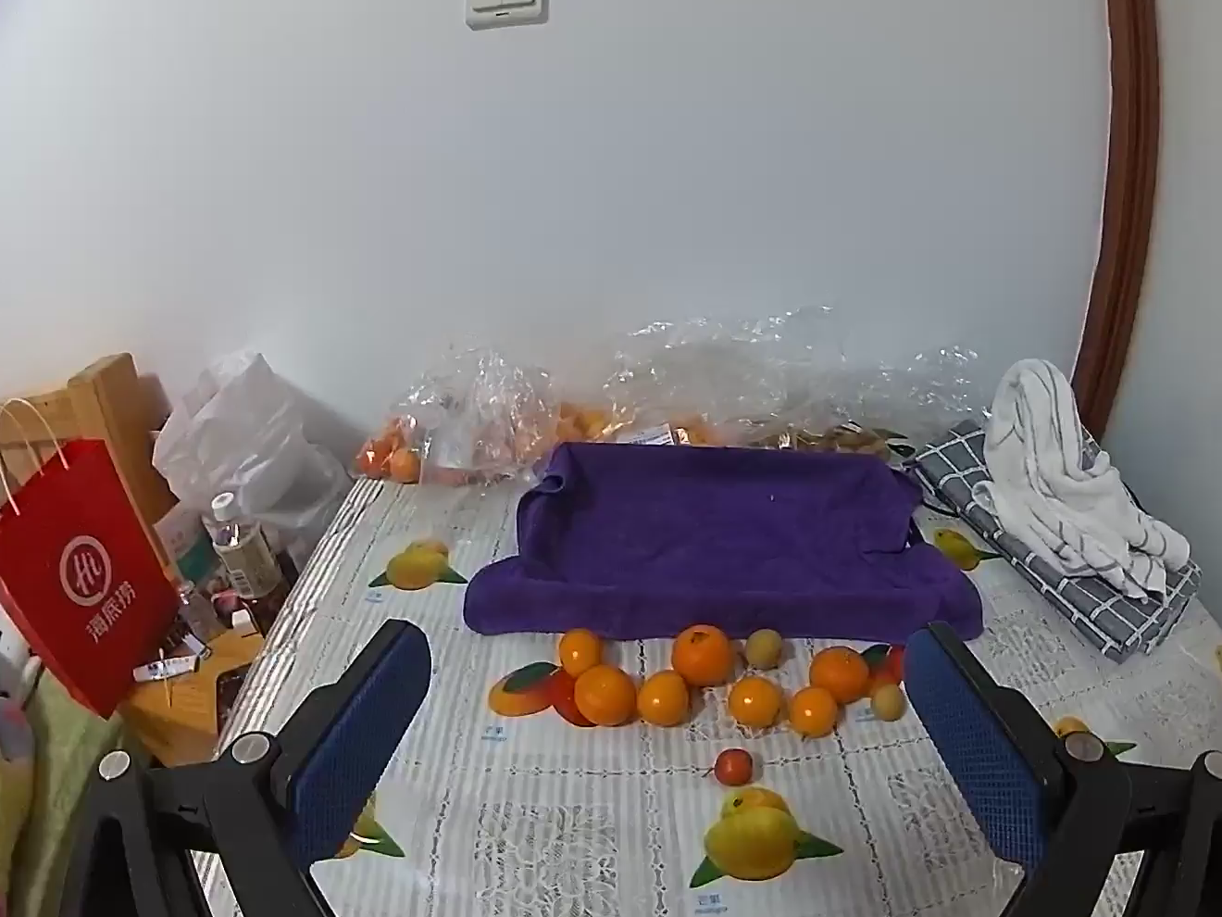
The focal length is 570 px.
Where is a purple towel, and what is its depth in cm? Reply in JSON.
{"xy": [633, 540], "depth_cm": 49.1}
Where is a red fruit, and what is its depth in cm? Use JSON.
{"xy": [736, 766], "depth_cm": 29.5}
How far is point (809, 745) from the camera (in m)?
0.33
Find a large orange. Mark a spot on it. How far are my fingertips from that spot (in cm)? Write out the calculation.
Where the fingertips would meet: at (668, 611), depth ≈ 13.1 cm
Large orange: at (701, 653), depth ≈ 35.7 cm
Ahead = object depth - fingertip depth = 35.7 - 13.1 = 22.6 cm
Right of the fingertips ≈ 2.1 cm
Down from the fingertips ≈ 8.9 cm
Distance = sqrt(ahead^2 + right^2 + down^2) = sqrt(22.6^2 + 2.1^2 + 8.9^2) = 24.4 cm
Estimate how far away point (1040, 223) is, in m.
0.58
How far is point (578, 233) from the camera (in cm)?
58.2
